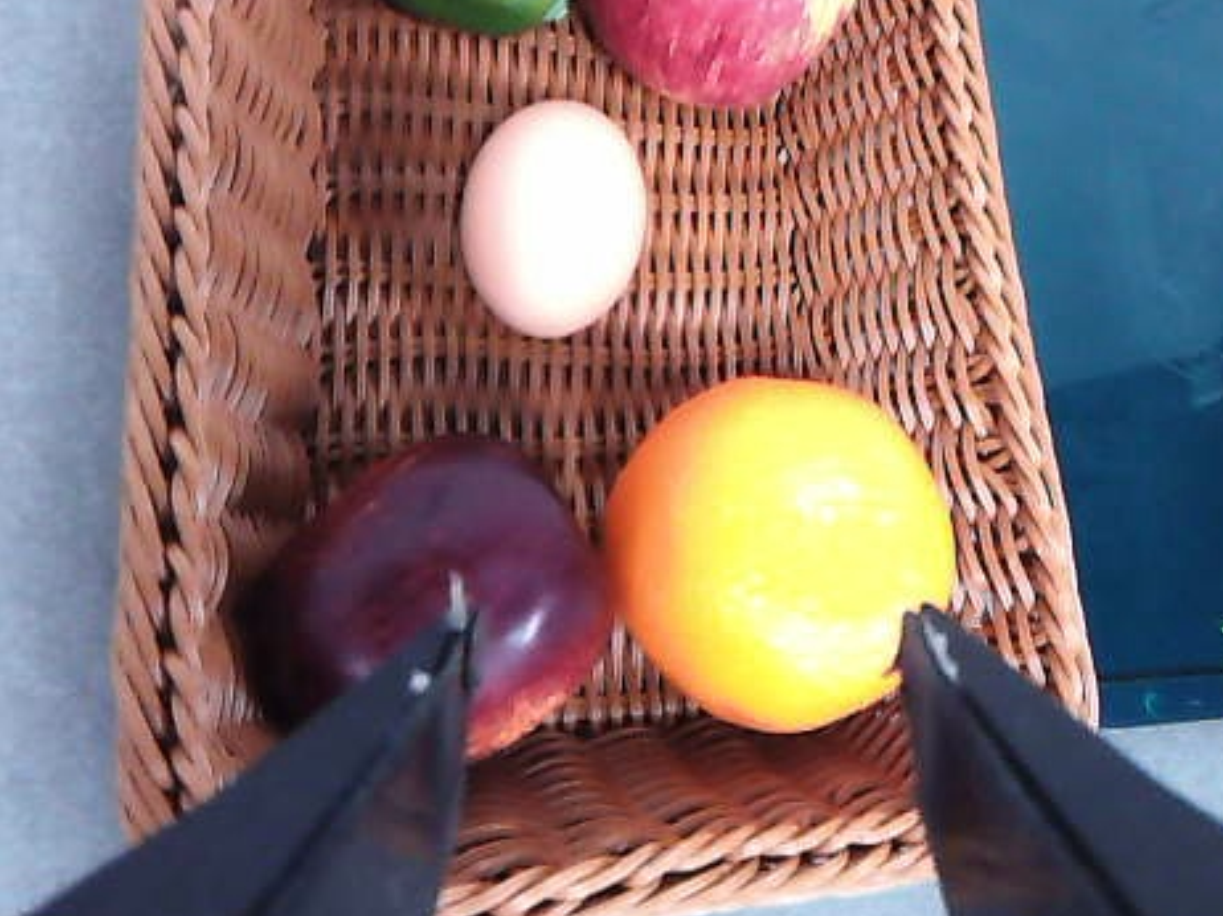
Input: Let me know whether the tan oval egg exceeds 0.03 metres in width.
Output: yep
Input: Work out how far the tan oval egg is from the camera's viewpoint. I need it in m.
Output: 0.273
